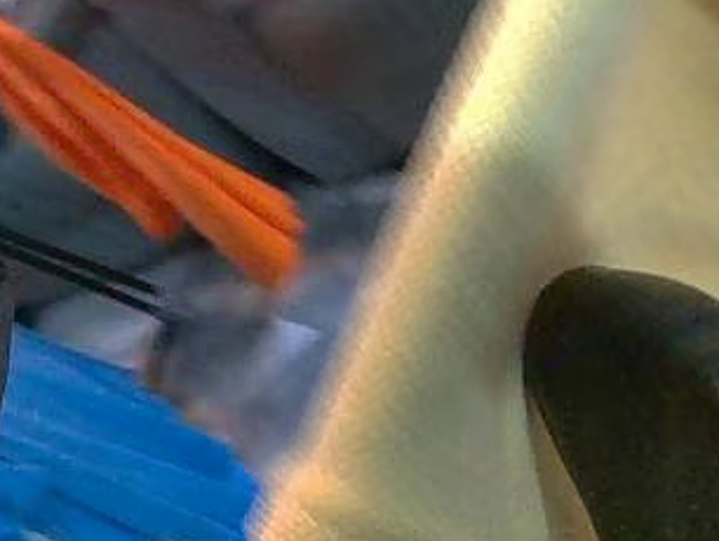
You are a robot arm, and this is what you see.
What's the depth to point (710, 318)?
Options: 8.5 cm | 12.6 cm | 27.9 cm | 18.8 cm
8.5 cm
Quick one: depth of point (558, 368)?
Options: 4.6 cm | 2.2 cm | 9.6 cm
9.6 cm
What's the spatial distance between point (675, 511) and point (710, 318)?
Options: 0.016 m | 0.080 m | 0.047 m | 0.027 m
0.016 m
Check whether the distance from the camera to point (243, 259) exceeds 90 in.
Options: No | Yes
No
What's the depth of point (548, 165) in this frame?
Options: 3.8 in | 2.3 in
3.8 in
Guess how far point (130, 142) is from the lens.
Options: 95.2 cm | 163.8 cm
95.2 cm
